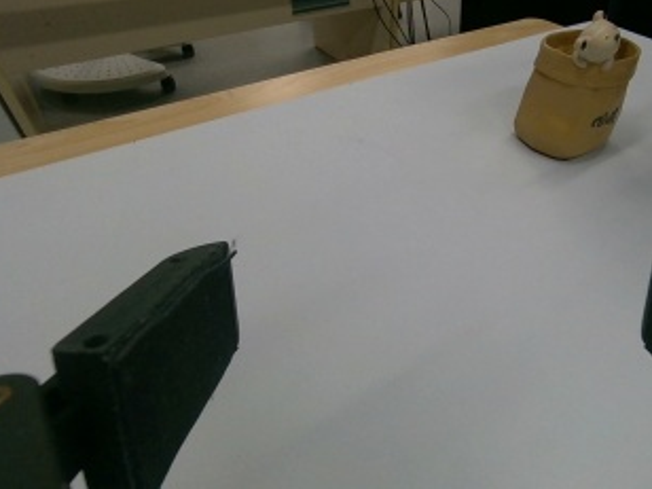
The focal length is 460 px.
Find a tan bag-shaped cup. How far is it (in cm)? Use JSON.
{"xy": [574, 96], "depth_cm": 32.9}
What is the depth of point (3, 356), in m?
0.218
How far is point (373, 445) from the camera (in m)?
0.192
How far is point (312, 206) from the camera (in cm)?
31.0
